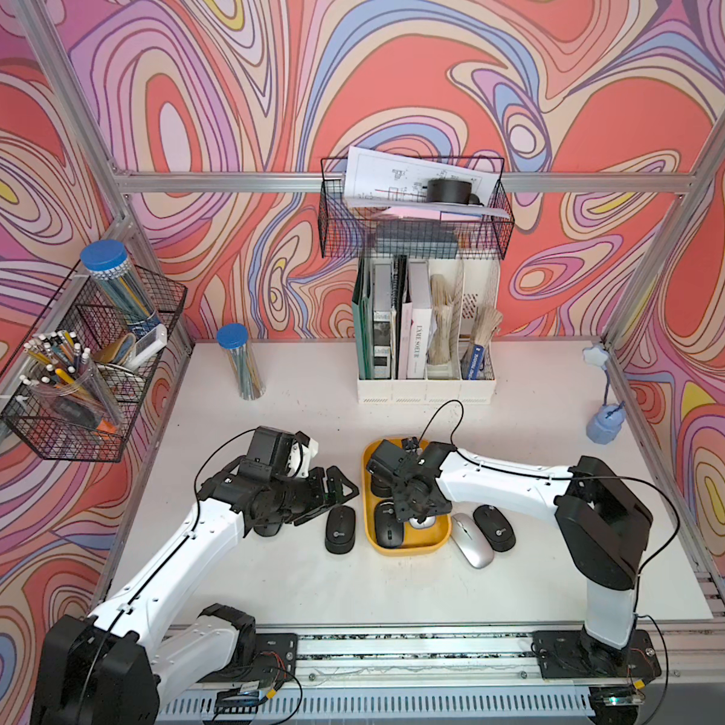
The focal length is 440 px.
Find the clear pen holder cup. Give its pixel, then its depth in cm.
(57, 364), 61.0 cm
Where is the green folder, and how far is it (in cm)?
(363, 308), 88.5 cm
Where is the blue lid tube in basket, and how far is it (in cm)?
(107, 262), 70.4 cm
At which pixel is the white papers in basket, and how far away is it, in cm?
(371, 176), 86.8 cm
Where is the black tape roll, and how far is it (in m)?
(439, 191), 0.842 m
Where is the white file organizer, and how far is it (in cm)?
(426, 330), 96.4 cm
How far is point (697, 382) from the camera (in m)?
0.925
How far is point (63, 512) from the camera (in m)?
0.790
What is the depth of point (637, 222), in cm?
100.1
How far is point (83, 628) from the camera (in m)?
0.410
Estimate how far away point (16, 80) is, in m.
0.687
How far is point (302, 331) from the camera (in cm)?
124.7
